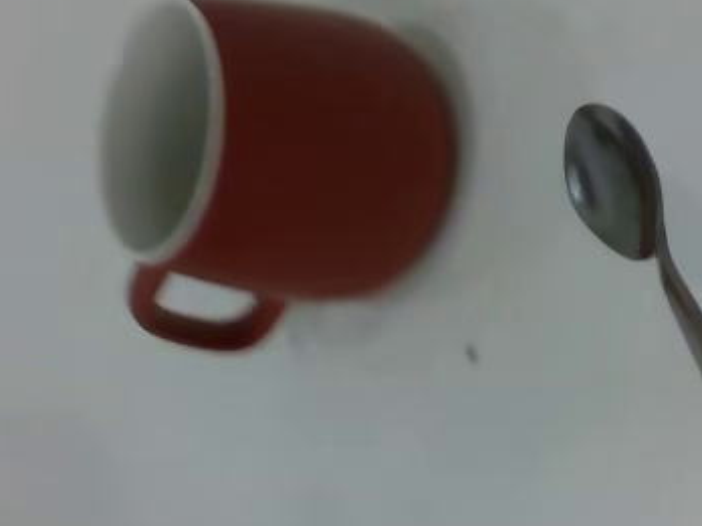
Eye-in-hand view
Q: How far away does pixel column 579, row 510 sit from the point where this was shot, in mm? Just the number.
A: 336
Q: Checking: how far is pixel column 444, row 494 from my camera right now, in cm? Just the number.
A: 38.0
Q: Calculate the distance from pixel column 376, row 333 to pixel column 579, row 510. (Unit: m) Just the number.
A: 0.104
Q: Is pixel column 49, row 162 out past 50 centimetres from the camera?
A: yes
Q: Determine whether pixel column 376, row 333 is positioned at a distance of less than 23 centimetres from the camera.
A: no
